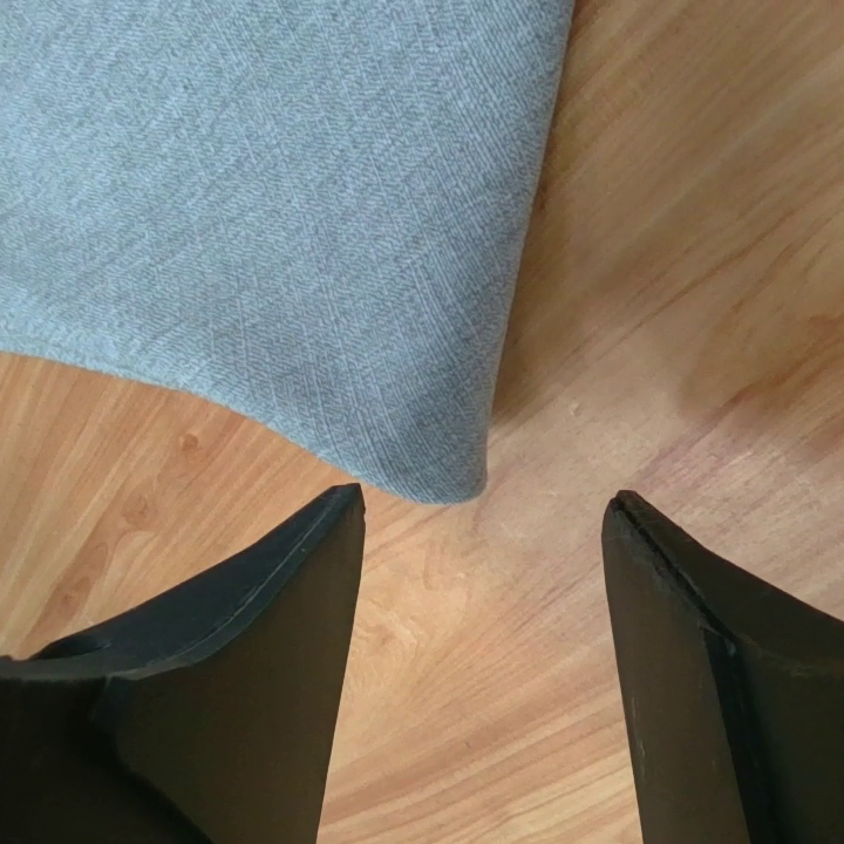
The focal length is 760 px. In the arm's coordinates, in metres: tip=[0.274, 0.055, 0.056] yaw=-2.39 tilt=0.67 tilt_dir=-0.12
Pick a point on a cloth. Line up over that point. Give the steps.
Cloth: pixel (182, 195)
Going straight down, the gripper lands at: (562, 429)
Offset right in the image ≈ -0.114 m
Offset up in the image ≈ 0.053 m
Image right, in the arm's axes = (cos(yaw), sin(yaw)) = (cos(-2.39), sin(-2.39)) = (-0.731, -0.683)
Image up, in the arm's axes = (-sin(yaw), cos(yaw)) = (0.683, -0.731)
Move = offset right × image right + offset up × image up = -0.114 × (-0.731, -0.683) + 0.053 × (0.683, -0.731) = (0.120, 0.039) m
Goal = tip + move = (0.274, 0.055) + (0.120, 0.039) = (0.394, 0.094) m
Distance to move = √(0.120² + 0.039²) = 0.126 m
Lined up before the move (within 0.02 m)? 0.126 ≥ 0.02, so no
